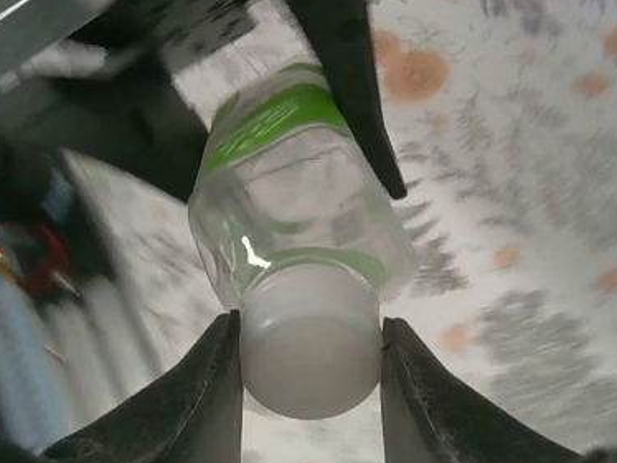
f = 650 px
Q1. Depth reading at the surface at (591, 27)?
[a] 17.4 inches
[b] 34.3 inches
[c] 67.7 inches
[d] 8.8 inches
A1. [a] 17.4 inches

Q2. How far is the white cap seen at (309, 350) from where the picture was taken?
[a] 2.2 inches
[b] 1.4 inches
[c] 5.4 inches
[d] 3.5 inches
A2. [c] 5.4 inches

Q3. How far away from the viewer does the surface at (512, 336) sit?
[a] 15.1 inches
[b] 29.2 inches
A3. [a] 15.1 inches

Q4. The surface at (428, 25) closer than the surface at (469, 424)?
[a] Yes
[b] No
A4. [b] No

Q5. Tell me the distance from the camera to the surface at (500, 107).
[a] 37.8 inches
[b] 17.4 inches
A5. [b] 17.4 inches

